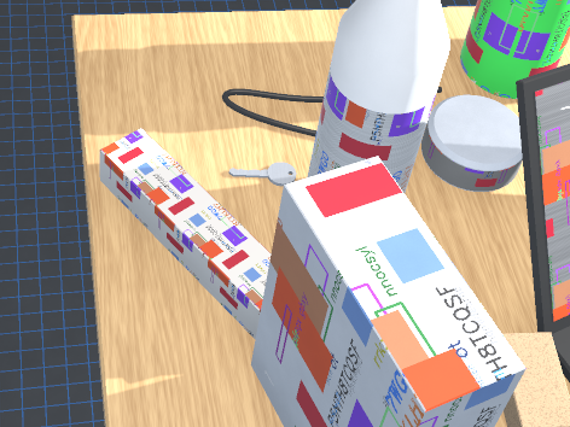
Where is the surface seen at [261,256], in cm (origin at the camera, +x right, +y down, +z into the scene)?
(-1.7, 3.0, 78.6)

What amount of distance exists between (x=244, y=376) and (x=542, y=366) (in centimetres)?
20.8

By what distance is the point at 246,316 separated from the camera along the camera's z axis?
778 millimetres

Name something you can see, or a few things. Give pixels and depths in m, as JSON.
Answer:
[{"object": "box", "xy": [188, 223], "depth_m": 0.797}, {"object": "bottle", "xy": [390, 47], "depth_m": 0.695}, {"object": "can", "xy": [472, 142], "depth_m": 0.885}, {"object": "key", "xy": [272, 174], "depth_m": 0.880}]

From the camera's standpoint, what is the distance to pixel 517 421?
29.34 inches

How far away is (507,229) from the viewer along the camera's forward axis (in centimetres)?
87.8

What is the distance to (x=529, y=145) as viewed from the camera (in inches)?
29.34

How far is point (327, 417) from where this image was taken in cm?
66.5

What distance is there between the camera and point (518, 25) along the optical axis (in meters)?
0.903

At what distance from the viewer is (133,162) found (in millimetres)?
827

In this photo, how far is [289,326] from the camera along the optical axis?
680 millimetres

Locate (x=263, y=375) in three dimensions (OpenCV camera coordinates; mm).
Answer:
(-14, 110, 753)
